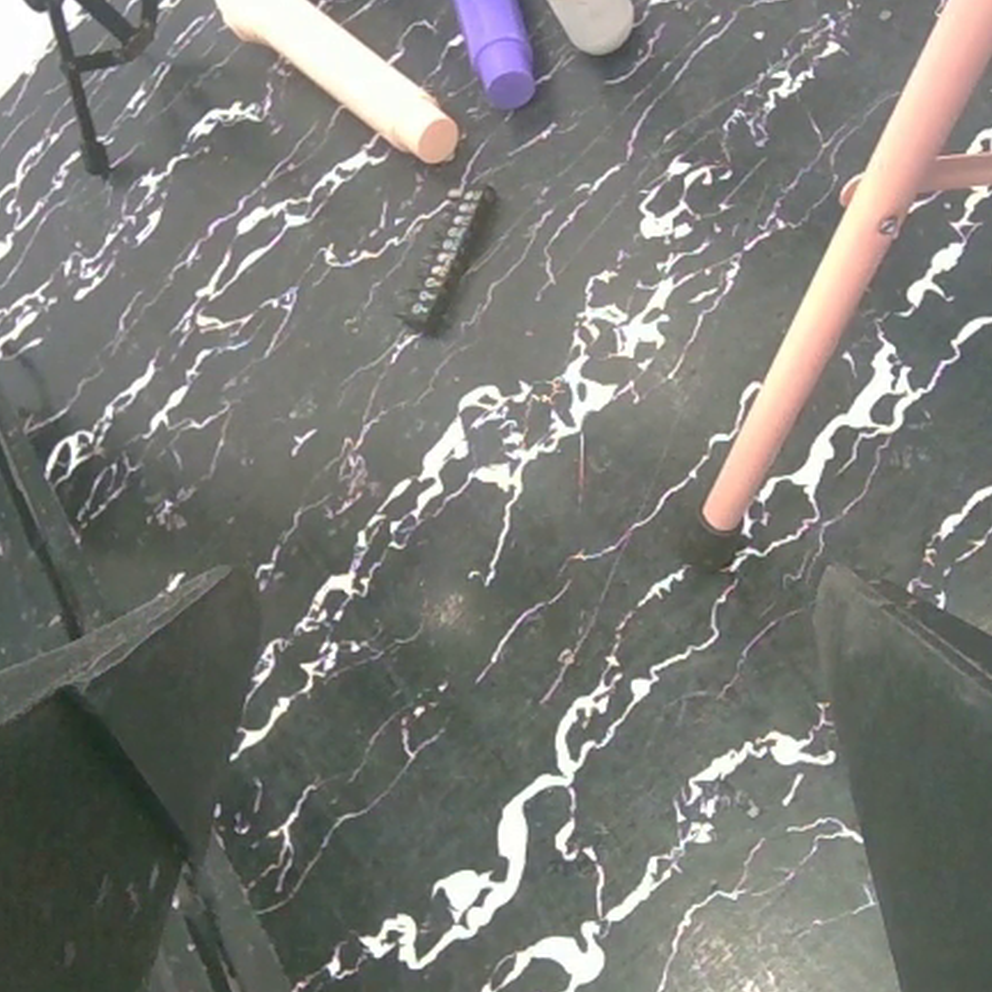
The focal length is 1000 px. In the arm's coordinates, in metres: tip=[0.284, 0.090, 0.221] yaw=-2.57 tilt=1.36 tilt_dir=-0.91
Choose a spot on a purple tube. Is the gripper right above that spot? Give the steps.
Purple tube: at (487, 40)
Where the gripper would land: (812, 782)
Offset right in the image ≈ -0.104 m
Offset up in the image ≈ 0.354 m
Image right, in the arm's axes = (cos(yaw), sin(yaw)) = (cos(-2.57), sin(-2.57)) = (-0.841, -0.541)
Image up, in the arm's axes = (-sin(yaw), cos(yaw)) = (0.541, -0.841)
Move = offset right * image right + offset up * image up = -0.104 * (-0.841, -0.541) + 0.354 * (0.541, -0.841) = (0.279, -0.241) m
Target = tip + move = (0.284, 0.090) + (0.279, -0.241) = (0.563, -0.151) m
Distance to move = sqrt(0.279^2 + (-0.241)^2) = 0.369 m
Lined up (within 0.02 m)? 0.369 >= 0.02, so no
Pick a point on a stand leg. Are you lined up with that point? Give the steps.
Stand leg: at (921, 104)
Where the gripper would land: (812, 782)
Offset right in the image ≈ 0.071 m
Offset up in the image ≈ 0.112 m
Image right, in the arm's axes = (cos(yaw), sin(yaw)) = (cos(-2.57), sin(-2.57)) = (-0.841, -0.541)
Image up, in the arm's axes = (-sin(yaw), cos(yaw)) = (0.541, -0.841)
Move = offset right * image right + offset up * image up = 0.071 * (-0.841, -0.541) + 0.112 * (0.541, -0.841) = (0.001, -0.133) m
Target = tip + move = (0.284, 0.090) + (0.001, -0.133) = (0.285, -0.043) m
Distance to move = sqrt(0.001^2 + (-0.133)^2) = 0.133 m
Lined up (within 0.02 m)? 0.133 >= 0.02, so no
